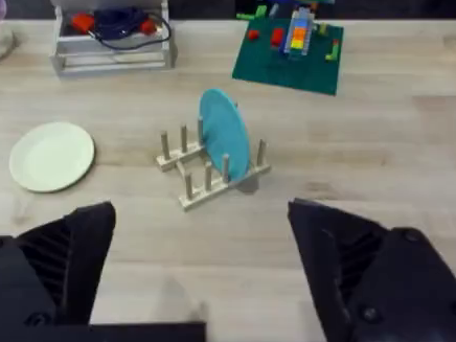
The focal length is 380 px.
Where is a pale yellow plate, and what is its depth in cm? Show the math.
Location: (51, 158)
Edge pixels: (9, 157), (93, 157)
Apparent size = 93 − 9 = 84 px
True size ≈ 11.6 cm
Depth = focal length × true size / apparent size = 380 × 11.6 / 84 = 52.5 cm
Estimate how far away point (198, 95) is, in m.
0.585
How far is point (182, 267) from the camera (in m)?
0.446
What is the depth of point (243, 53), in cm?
62.7
